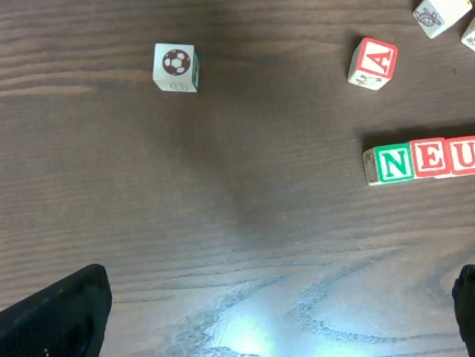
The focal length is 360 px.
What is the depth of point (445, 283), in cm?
30.1
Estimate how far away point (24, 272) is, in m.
0.276
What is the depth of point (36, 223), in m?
0.281
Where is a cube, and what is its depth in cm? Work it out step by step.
Position in the image: (174, 73)
Edge pixels: (174, 90), (177, 44)
Size in the image = √((177 - 174)² + (90 - 44)²) = 46 px
True size ≈ 3.6 cm
Distance = focal length × true size / size in the image = 360 × 3.6 / 46 = 28.2 cm
